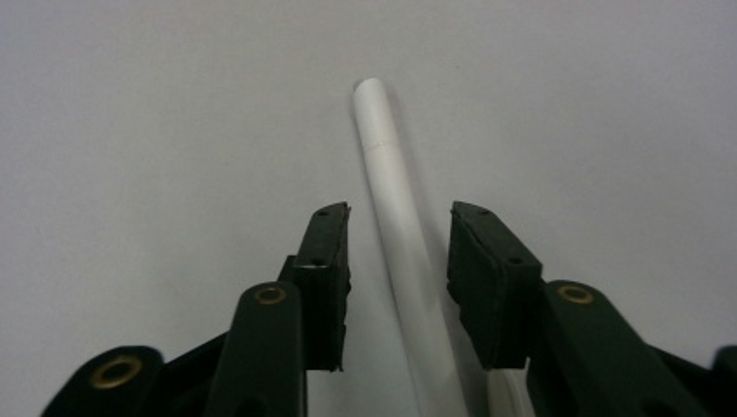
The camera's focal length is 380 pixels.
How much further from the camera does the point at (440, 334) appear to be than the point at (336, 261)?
33 mm.

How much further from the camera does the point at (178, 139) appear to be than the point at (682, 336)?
36 mm.

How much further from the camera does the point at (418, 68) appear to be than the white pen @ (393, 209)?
27 mm.

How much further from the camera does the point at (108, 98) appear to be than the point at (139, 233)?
21 mm.

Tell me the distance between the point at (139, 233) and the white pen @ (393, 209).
91 mm.

